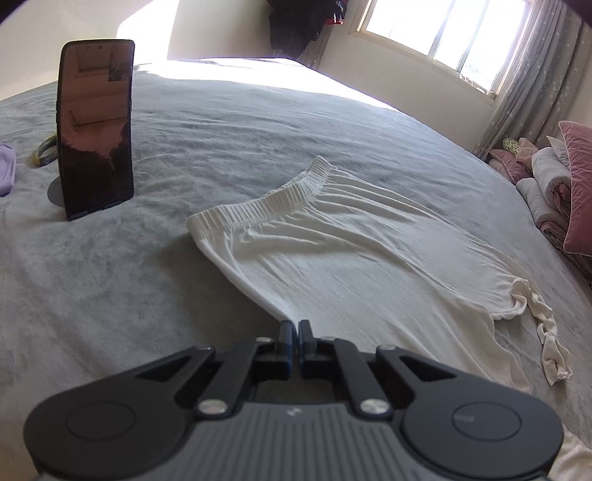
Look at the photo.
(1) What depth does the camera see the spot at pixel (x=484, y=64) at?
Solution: 156.1 cm or so.
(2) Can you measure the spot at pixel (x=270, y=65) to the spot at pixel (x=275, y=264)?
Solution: 124.8 cm or so.
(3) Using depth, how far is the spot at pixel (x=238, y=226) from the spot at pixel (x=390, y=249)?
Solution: Straight line: 15.4 cm.
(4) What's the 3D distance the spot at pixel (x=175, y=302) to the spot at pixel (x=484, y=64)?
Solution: It's about 290.7 cm.
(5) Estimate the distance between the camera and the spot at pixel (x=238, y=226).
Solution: The camera is 21.9 cm from the spot at pixel (x=238, y=226).
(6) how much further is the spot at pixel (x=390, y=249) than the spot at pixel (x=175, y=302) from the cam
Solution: 10.4 cm farther.
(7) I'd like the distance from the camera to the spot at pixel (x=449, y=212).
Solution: Approximately 43.3 cm.
